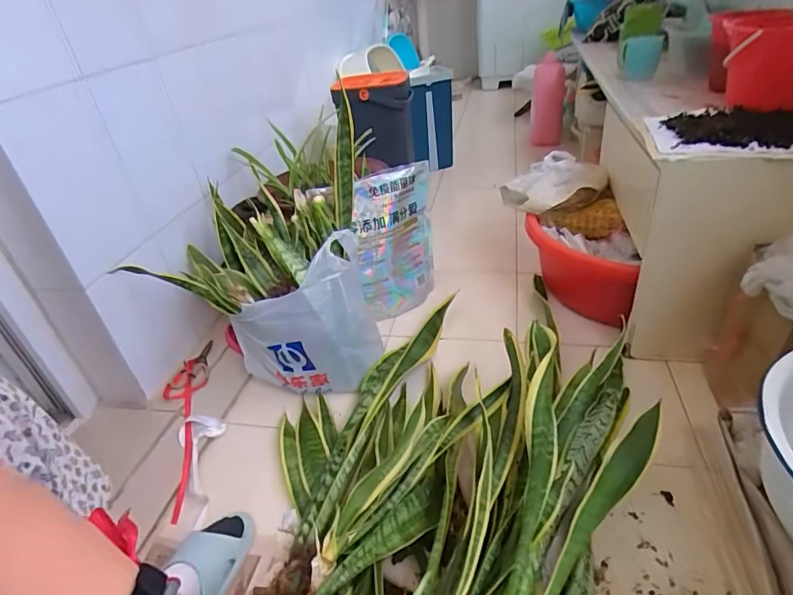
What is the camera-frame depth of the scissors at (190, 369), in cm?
102.0
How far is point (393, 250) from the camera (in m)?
1.10
